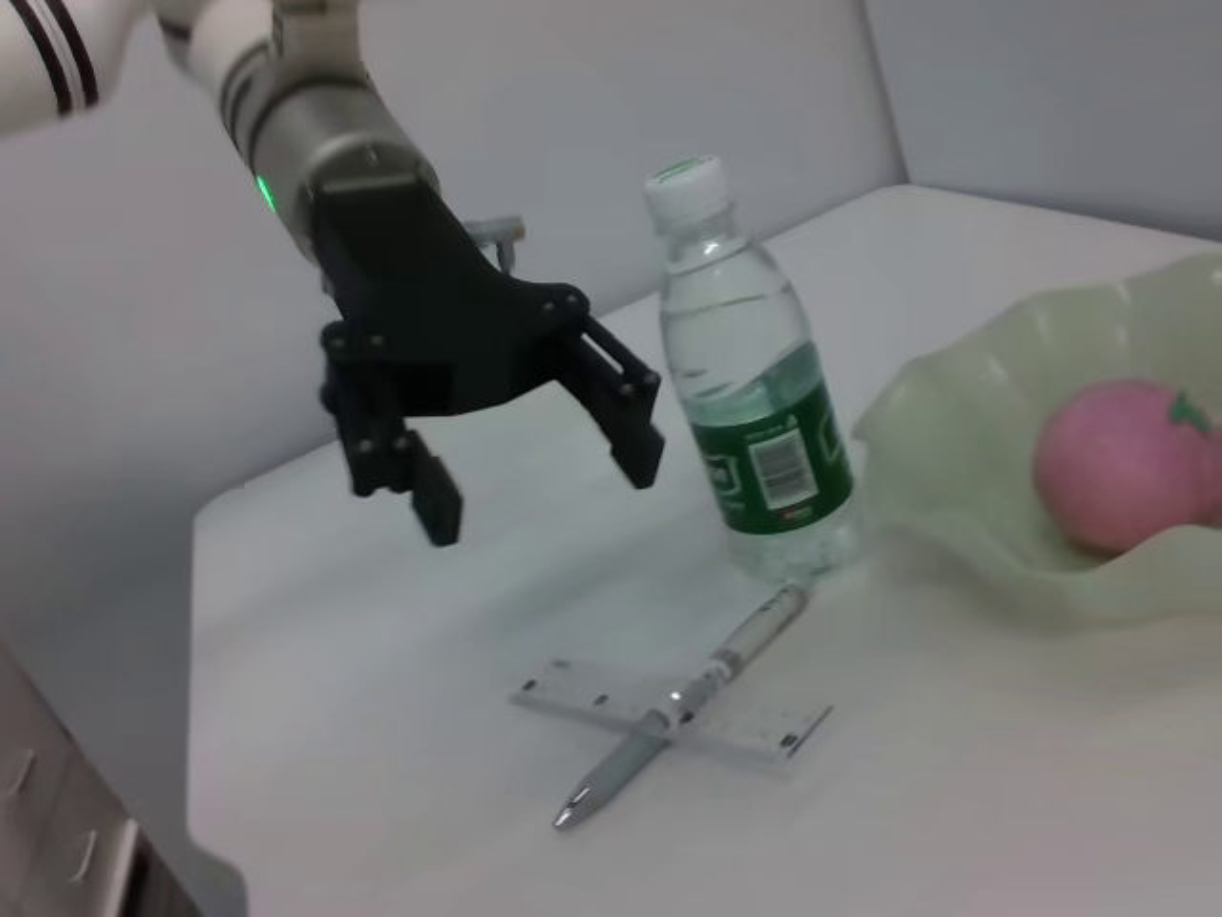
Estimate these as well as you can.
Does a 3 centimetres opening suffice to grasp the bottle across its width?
no
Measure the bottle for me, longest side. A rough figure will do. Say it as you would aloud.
eighteen centimetres
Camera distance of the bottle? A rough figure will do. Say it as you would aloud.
forty-five centimetres
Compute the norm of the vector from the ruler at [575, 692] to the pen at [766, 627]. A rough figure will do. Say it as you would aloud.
eight centimetres
